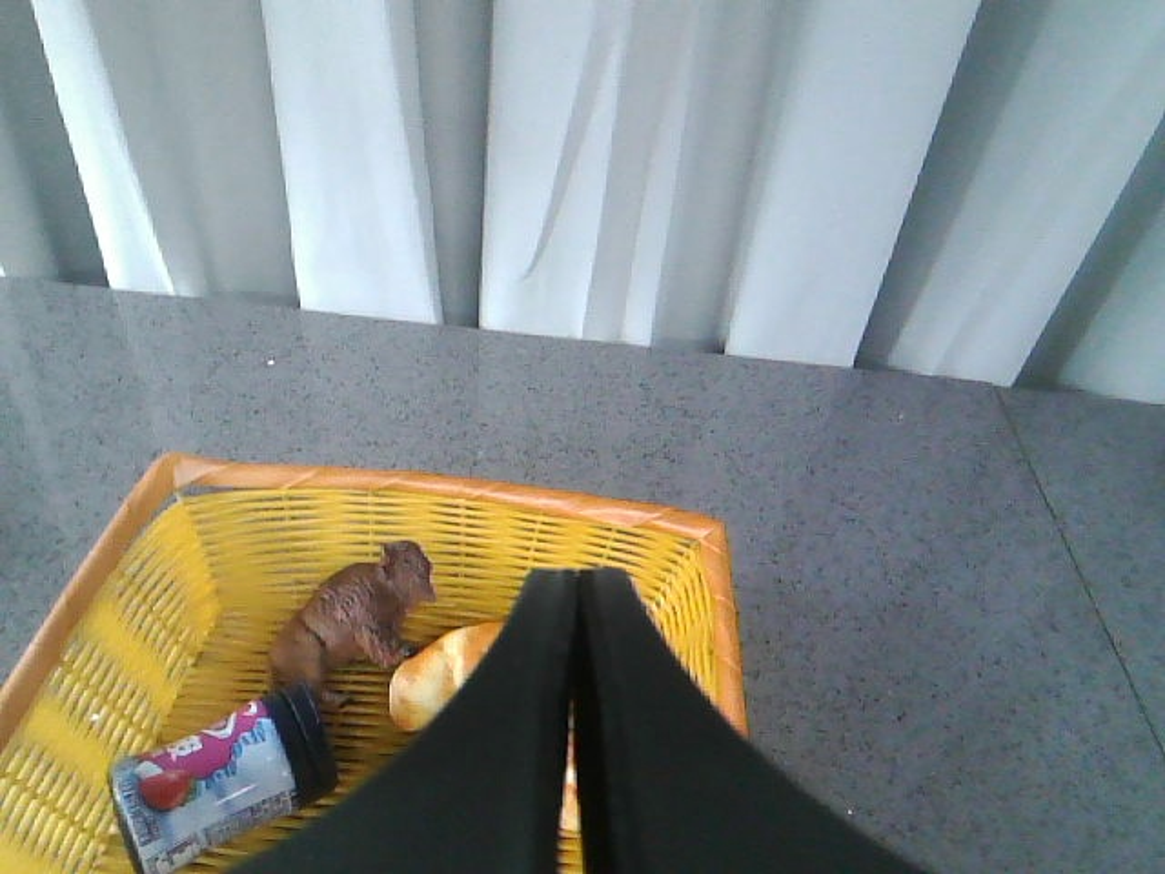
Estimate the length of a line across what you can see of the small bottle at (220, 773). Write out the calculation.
True size ≈ 4.2 cm
Edge pixels: (201, 731), (245, 829)
Size in pixels = √((245 - 201)² + (829 - 731)²) = 107 px
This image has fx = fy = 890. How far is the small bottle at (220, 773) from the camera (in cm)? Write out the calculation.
Depth = focal length × true size / size in pixels = 890 × 4.2 / 107 = 34.9 cm
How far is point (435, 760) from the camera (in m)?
0.07
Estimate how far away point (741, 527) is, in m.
0.54
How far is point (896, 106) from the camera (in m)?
0.52
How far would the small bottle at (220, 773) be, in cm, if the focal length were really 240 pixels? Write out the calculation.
Depth = focal length × true size / size in pixels = 240 × 4.2 / 107 = 9.4 cm
